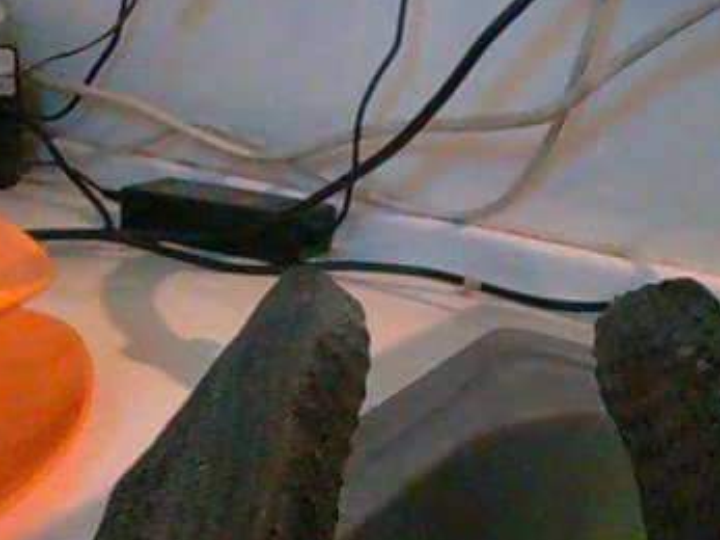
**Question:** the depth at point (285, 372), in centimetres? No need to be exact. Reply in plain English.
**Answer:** The range from the camera to point (285, 372) is 8 centimetres.

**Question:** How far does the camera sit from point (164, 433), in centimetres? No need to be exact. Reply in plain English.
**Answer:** The depth of point (164, 433) is 7 centimetres.

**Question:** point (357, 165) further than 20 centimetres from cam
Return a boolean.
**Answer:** true

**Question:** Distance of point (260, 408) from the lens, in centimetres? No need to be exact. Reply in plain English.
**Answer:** The camera is separated from point (260, 408) by 7 centimetres.

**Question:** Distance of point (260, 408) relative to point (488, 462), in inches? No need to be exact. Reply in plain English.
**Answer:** The direct distance between point (488, 462) and point (260, 408) works out to 11 inches.

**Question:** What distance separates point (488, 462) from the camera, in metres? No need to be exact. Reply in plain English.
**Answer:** The z-distance from the camera to point (488, 462) is 0.34 metres.

